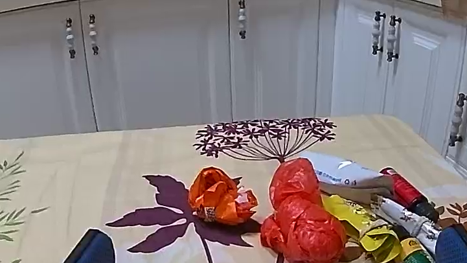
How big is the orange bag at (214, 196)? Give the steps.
Physical span: about 5.6 cm
Edge pixels: (193, 181), (247, 220)
Span in the image = sqrt((247 - 193)^2 + (220 - 181)^2) = 67 px
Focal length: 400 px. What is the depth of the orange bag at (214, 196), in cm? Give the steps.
Distance from the camera = focal length * physical span / span in the image = 400 * 5.6 / 67 = 33.4 cm
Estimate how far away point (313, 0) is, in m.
1.224
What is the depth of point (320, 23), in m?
1.264
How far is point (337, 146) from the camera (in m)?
0.444
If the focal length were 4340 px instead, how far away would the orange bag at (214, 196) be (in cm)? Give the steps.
Distance from the camera = focal length * physical span / span in the image = 4340 * 5.6 / 67 = 362.7 cm
